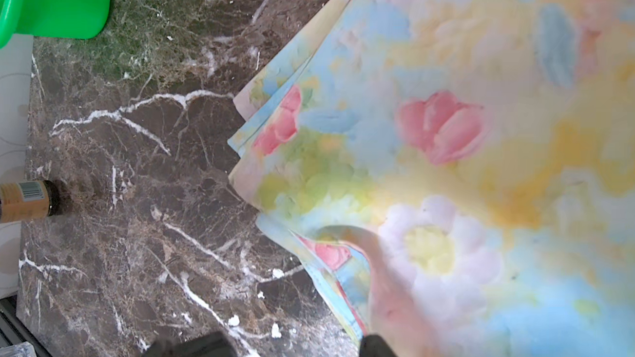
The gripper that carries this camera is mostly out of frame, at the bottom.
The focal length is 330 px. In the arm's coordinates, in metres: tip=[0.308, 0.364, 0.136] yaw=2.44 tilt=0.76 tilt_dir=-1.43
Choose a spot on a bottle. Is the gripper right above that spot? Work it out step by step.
Bottle: pixel (3, 202)
Spot straight below the gripper: (368, 274)
Error right in the picture: about -0.396 m
Error up in the picture: about 0.018 m
Picture right, in the arm's axes = (cos(yaw), sin(yaw)) = (cos(2.44), sin(2.44)) = (-0.764, 0.645)
Picture up, in the arm's axes = (-sin(yaw), cos(yaw)) = (-0.645, -0.764)
Move = error right * picture right + error up * picture up = -0.396 * (-0.764, 0.645) + 0.018 * (-0.645, -0.764) = (0.291, -0.269) m
Goal = tip + move = (0.308, 0.364) + (0.291, -0.269) = (0.599, 0.095) m
Distance to move = sqrt(0.291^2 + (-0.269)^2) = 0.396 m
Lined up (within 0.02 m)? 0.396 >= 0.02, so no
